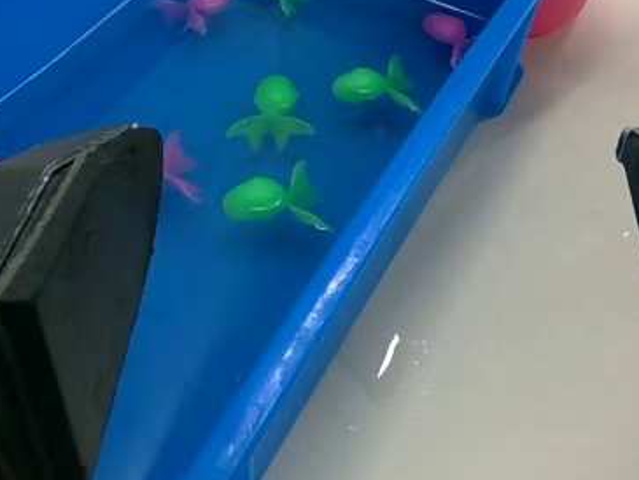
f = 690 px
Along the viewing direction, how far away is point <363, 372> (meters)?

Point <363, 372> has a depth from the camera of 0.262 m.

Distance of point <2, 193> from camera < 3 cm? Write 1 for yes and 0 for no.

0

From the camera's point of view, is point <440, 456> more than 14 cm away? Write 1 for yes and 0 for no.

1

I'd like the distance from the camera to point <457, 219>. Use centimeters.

Looking through the camera, point <457, 219> is about 30.4 cm away.

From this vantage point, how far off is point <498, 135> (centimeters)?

Point <498, 135> is at a depth of 33.6 cm.

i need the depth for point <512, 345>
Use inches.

The depth of point <512, 345> is 10.7 in.

